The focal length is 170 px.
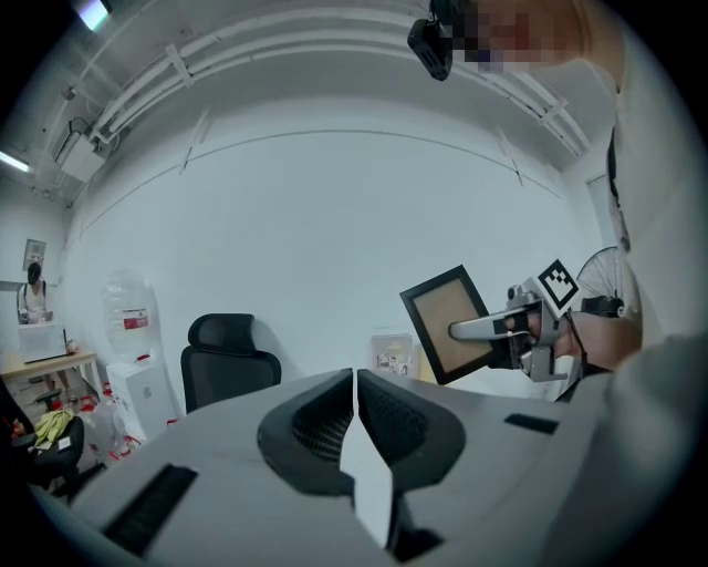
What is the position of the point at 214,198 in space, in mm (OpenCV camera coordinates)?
(-774, -471, 702)

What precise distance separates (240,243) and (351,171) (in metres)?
0.655

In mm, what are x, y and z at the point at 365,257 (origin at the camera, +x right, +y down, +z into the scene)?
(50, -119, 737)

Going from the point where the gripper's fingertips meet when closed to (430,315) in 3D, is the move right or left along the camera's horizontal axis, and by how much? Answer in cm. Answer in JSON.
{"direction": "right", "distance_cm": 11.0}

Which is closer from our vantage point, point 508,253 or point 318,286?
point 318,286

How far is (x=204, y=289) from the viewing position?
2.207 ft

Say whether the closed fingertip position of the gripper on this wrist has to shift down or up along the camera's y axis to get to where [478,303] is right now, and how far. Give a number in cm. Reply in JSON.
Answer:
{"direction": "up", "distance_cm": 2.3}

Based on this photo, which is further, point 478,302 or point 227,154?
point 227,154

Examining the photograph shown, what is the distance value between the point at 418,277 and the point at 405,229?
9.27 inches

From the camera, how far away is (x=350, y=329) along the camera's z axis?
2.341ft

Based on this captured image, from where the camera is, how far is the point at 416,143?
79.8cm

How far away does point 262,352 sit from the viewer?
58.2cm

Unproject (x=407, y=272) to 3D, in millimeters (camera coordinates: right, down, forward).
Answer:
(245, -51, 747)

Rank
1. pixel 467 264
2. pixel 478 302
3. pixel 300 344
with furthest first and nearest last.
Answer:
pixel 467 264, pixel 300 344, pixel 478 302

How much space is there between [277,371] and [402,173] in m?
1.092

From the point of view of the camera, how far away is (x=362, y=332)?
2.349 feet

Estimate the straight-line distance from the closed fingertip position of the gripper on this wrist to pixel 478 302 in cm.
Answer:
21.6

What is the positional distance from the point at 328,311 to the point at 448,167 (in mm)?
1065

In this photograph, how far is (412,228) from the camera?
761 millimetres

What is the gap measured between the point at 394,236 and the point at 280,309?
2.019 feet

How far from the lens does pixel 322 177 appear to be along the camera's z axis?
746 mm

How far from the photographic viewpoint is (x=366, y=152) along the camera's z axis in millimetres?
771

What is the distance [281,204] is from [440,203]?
0.815 meters

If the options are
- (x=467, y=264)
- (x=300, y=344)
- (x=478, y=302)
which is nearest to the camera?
(x=478, y=302)

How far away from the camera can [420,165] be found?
78.9 cm

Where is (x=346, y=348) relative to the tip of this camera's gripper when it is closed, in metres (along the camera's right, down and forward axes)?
(-0.041, 0.230, 0.598)

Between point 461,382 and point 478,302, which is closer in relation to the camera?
point 478,302
